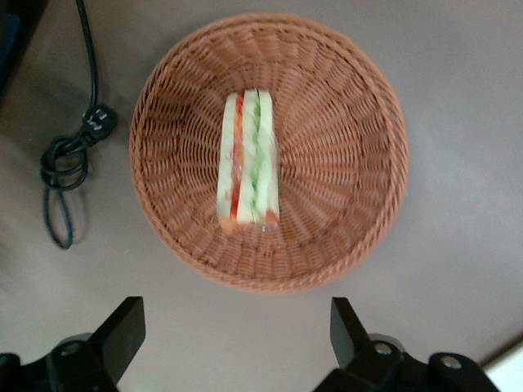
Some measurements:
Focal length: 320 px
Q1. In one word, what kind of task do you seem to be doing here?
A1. Pick-and-place

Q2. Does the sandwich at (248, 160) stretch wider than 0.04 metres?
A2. yes

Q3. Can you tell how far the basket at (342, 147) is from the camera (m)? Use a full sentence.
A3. Measured from the camera, the basket at (342, 147) is 0.352 metres away.

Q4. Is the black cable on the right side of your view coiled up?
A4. The coiled black cable is on the left side, not the right.

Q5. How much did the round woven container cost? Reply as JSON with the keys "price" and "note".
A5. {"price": null, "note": "The price can't be told from the photo."}

